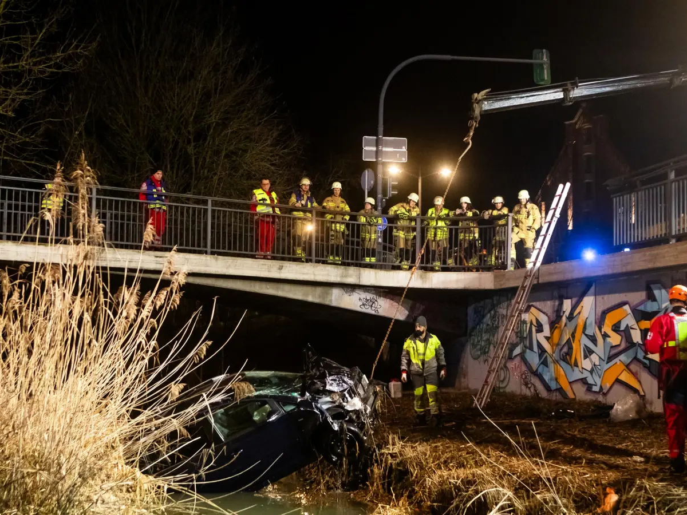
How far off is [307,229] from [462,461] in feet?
27.3

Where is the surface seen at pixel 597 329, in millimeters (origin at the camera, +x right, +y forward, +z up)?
(4319, 13323, -1222)

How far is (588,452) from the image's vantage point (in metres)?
9.38

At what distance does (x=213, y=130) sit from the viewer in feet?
81.1

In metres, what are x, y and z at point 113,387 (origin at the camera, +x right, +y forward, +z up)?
(-1.83, 6.35, -1.03)

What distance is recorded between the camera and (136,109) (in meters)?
24.1

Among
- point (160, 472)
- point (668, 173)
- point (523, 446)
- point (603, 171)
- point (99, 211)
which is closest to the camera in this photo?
point (160, 472)

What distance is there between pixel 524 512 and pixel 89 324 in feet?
13.2

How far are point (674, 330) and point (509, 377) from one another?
8378 millimetres

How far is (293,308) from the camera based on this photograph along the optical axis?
17.6 metres

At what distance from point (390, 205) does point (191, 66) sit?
19.0 m

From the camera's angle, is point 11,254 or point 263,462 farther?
point 11,254

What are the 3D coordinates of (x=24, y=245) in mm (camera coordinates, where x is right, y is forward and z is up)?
(-5564, 13940, 215)

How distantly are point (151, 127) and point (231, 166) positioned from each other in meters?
2.66

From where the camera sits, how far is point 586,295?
45.1 feet

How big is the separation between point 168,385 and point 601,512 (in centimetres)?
388

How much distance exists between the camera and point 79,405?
599cm

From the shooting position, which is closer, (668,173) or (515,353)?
(668,173)

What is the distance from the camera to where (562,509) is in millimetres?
6573

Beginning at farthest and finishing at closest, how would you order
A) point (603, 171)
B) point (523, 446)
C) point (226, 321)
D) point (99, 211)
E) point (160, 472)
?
point (603, 171)
point (226, 321)
point (99, 211)
point (523, 446)
point (160, 472)

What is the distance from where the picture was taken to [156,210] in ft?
50.0

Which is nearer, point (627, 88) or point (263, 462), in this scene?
point (263, 462)

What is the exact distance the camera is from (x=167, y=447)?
25.3 ft
